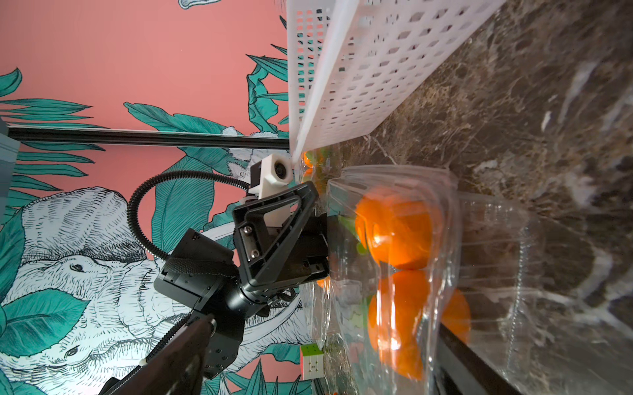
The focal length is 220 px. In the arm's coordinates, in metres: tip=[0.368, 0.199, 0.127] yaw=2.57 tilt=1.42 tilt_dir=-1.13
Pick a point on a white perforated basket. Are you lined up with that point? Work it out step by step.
White perforated basket: at (387, 41)
Going straight down, the gripper lands at: (536, 313)
Offset right in the picture ≈ -0.006 m
Offset up in the picture ≈ 0.134 m
Picture right, in the arm's axes = (cos(yaw), sin(yaw)) = (cos(2.57), sin(2.57)) = (-0.841, 0.541)
Picture up, in the arm's axes = (-sin(yaw), cos(yaw)) = (-0.541, -0.841)
Move = offset right * picture right + offset up * picture up = -0.006 * (-0.841, 0.541) + 0.134 * (-0.541, -0.841) = (-0.067, -0.116) m
New position = tip + move = (0.368, 0.199) + (-0.067, -0.116) = (0.301, 0.083) m
Length of the move = sqrt((-0.067)^2 + (-0.116)^2) = 0.134 m
Lined up (within 0.02 m)? 0.134 >= 0.02, so no
